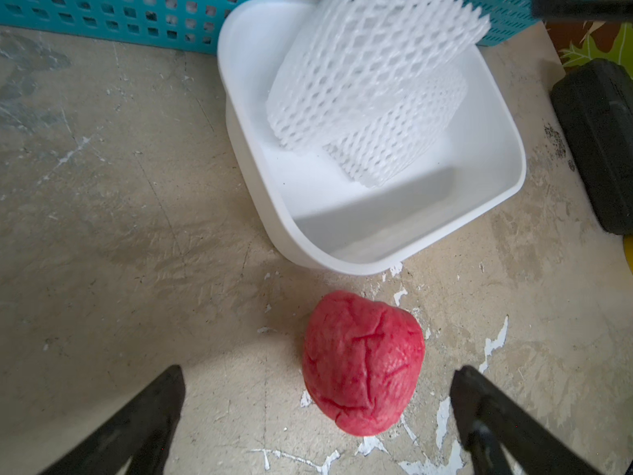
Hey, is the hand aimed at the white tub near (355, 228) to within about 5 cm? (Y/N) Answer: Y
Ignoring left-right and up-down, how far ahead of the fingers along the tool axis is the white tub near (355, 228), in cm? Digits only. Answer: 13.7
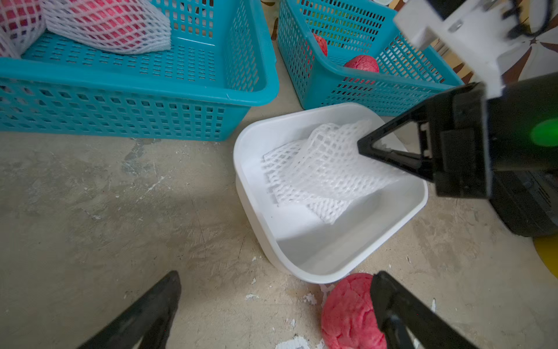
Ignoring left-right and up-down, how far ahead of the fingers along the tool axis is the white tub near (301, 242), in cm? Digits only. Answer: 11.2
